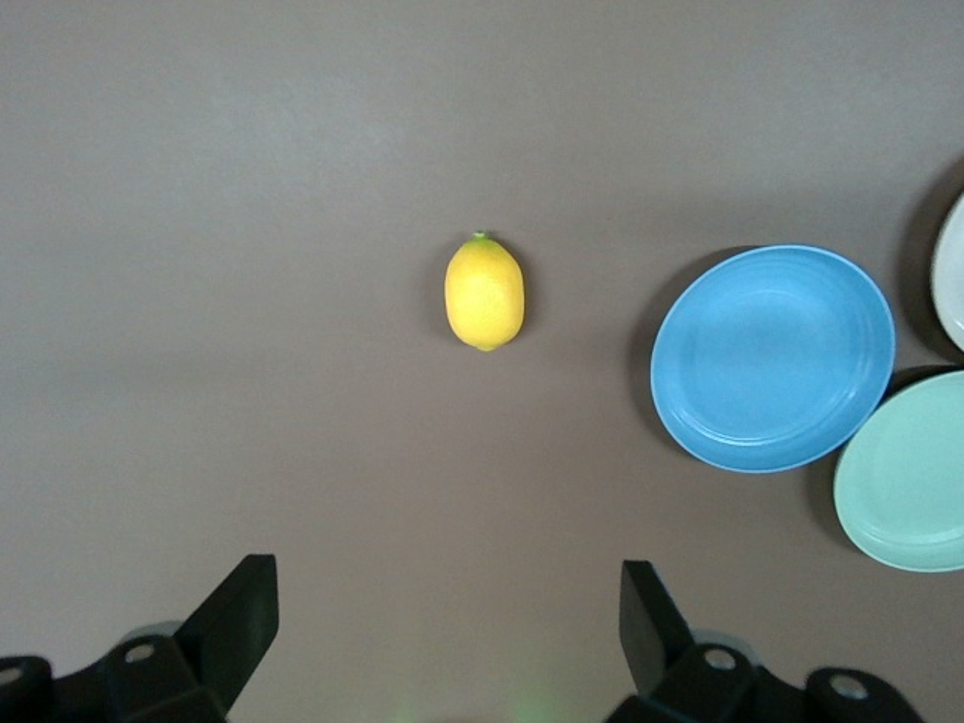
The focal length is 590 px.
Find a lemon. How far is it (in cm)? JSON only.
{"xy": [484, 277], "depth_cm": 44.3}
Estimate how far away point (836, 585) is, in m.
0.580
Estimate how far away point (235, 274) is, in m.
0.508
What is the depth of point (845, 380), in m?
0.496
